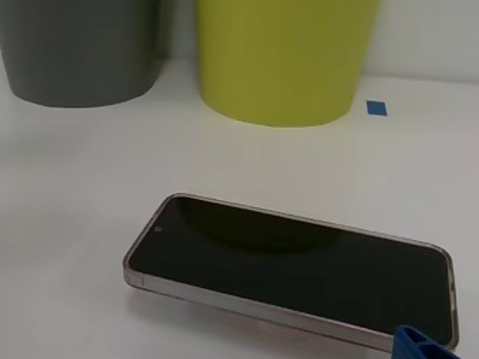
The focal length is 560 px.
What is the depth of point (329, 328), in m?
0.255
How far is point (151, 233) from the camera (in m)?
0.306
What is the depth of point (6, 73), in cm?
63.5
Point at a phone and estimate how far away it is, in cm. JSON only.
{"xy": [366, 288], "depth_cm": 27.3}
